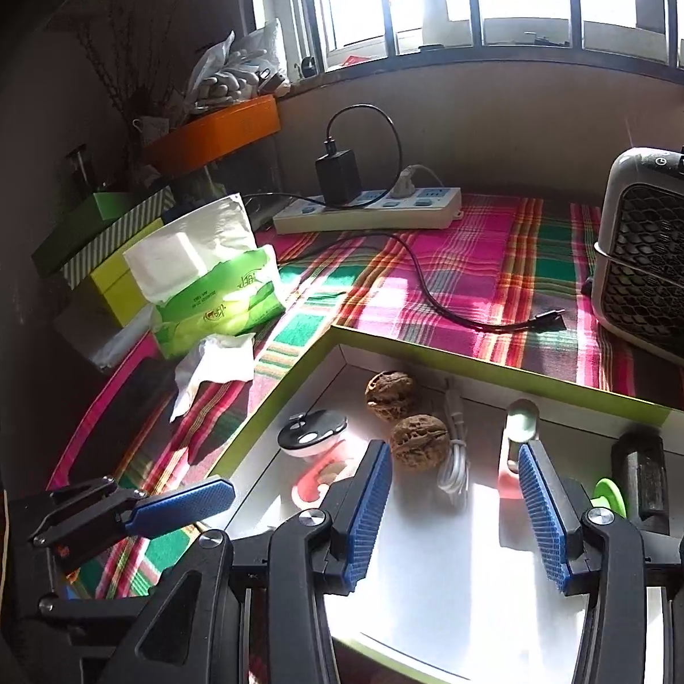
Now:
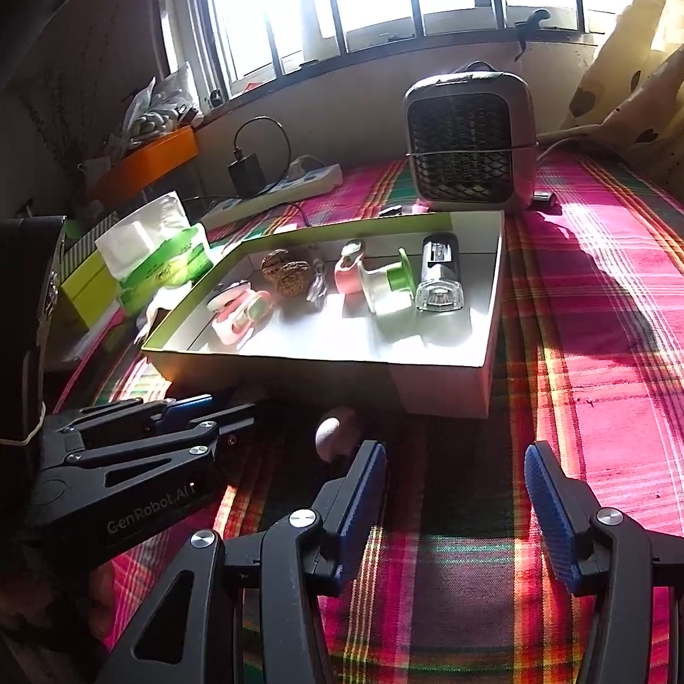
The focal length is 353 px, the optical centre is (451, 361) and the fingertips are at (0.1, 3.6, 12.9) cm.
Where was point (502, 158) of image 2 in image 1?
out of view
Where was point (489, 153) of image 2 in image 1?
out of view
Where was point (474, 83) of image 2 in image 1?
out of view
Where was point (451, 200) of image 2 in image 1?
[642, 337]
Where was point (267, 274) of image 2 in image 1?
[376, 411]
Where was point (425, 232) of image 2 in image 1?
[622, 418]
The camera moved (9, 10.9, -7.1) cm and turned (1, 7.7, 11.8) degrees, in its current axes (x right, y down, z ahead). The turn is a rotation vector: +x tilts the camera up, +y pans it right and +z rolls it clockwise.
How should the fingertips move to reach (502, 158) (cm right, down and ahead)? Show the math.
Same point in image 1: out of view, so can't triangulate
Depth ≈ 24.6 cm
Right of the camera ≈ 4.1 cm
Down from the camera ≈ -16.2 cm
From the fingertips = (right, down, depth) - fingertips = (4.1, -16.2, 24.6) - (0.1, 3.6, 12.9) = (4.0, -19.8, 11.7) cm
Between the fingers? no
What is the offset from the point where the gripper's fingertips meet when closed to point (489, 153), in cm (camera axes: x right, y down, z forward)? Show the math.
Same point in image 1: out of view, so can't triangulate
Depth ≈ 24.7 cm
Right of the camera ≈ 3.1 cm
Down from the camera ≈ -16.7 cm
From the fingertips = (right, down, depth) - fingertips = (3.1, -16.7, 24.7) - (0.1, 3.6, 12.9) = (3.0, -20.3, 11.8) cm
Between the fingers? no
